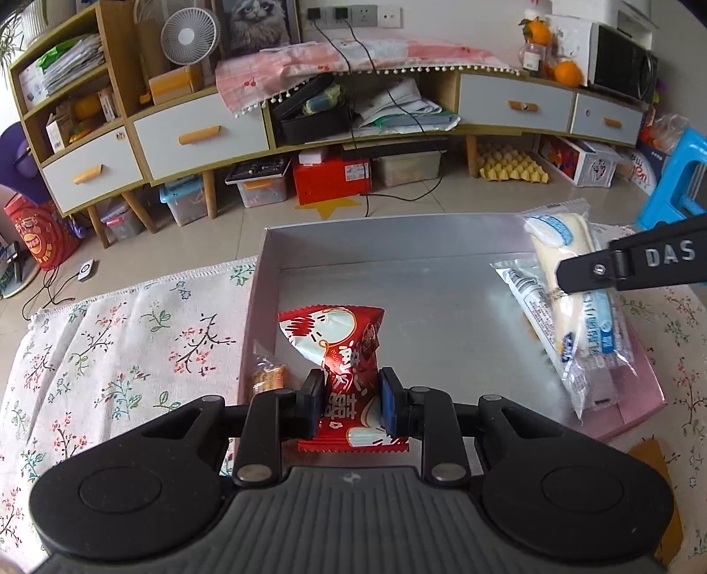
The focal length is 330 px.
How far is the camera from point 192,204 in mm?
918

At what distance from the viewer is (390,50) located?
0.687m

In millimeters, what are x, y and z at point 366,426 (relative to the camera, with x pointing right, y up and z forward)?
(6, -51, 126)

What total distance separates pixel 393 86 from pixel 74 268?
121.6 cm

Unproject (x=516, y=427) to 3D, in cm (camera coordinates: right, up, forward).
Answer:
(4.7, -3.6, 8.0)

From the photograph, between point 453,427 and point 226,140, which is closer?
point 453,427

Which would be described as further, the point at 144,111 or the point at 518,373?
the point at 144,111

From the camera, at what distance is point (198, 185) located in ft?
2.880

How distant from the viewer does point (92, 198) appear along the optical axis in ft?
2.479

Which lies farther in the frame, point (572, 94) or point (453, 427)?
point (572, 94)

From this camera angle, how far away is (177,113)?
66.7cm

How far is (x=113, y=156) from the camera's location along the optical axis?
2.265 feet

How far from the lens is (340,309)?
0.152 metres

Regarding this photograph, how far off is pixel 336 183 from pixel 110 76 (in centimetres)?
74.4

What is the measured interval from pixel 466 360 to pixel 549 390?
0.207 feet

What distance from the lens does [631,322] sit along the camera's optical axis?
21.4 centimetres

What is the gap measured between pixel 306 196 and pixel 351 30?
582 millimetres
